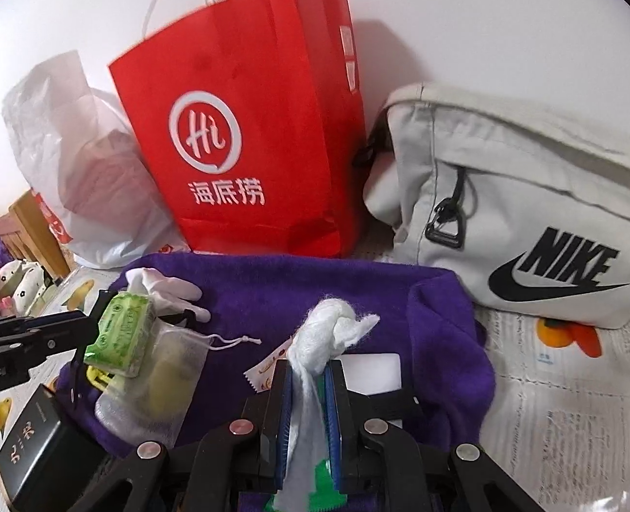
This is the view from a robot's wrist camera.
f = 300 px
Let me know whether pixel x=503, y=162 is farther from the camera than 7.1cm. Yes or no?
Yes.
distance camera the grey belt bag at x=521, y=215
18.2cm.
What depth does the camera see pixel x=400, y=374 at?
17.7cm.
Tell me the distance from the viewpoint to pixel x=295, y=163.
24.3cm.
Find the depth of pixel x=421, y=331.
19.6cm.
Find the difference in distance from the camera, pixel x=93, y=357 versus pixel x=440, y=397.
2.6cm.
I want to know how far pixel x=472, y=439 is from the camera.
14.5cm.
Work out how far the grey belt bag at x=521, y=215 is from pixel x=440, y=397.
14.2cm.
